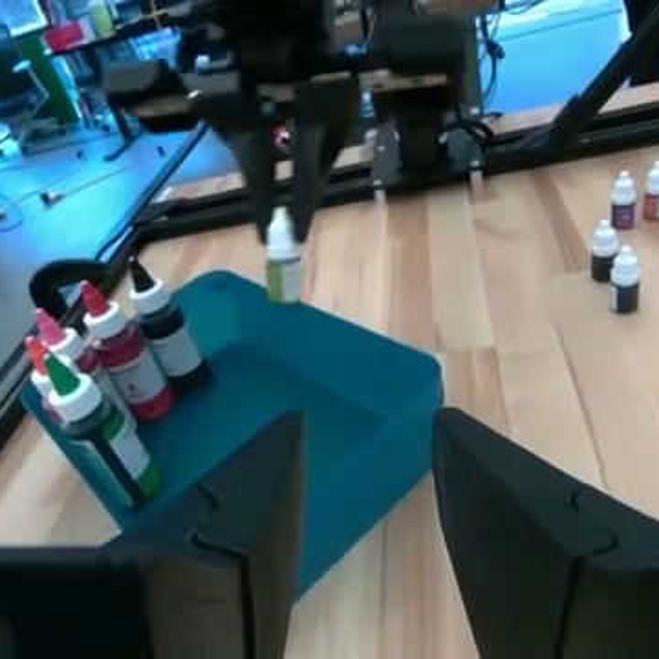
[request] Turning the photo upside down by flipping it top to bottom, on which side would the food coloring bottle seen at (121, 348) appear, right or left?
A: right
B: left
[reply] B
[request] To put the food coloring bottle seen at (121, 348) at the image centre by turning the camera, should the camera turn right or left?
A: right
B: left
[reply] B
